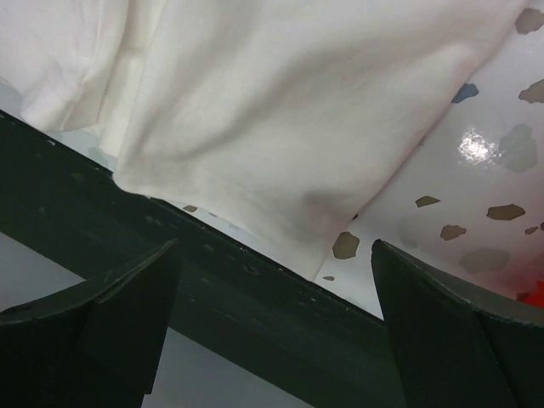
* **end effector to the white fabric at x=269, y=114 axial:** 4.6 centimetres
